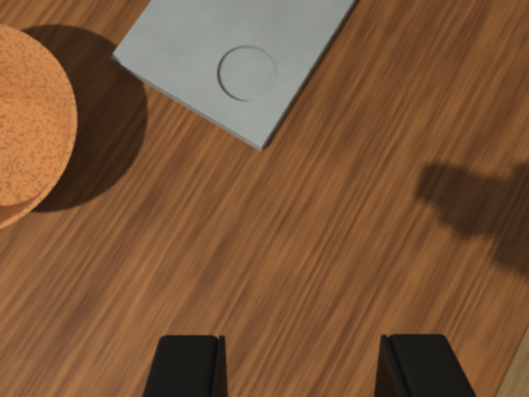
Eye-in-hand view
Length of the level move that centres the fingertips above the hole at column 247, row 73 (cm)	16.2
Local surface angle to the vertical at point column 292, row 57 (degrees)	90
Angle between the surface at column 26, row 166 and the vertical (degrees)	90
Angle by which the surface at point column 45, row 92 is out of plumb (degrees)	26
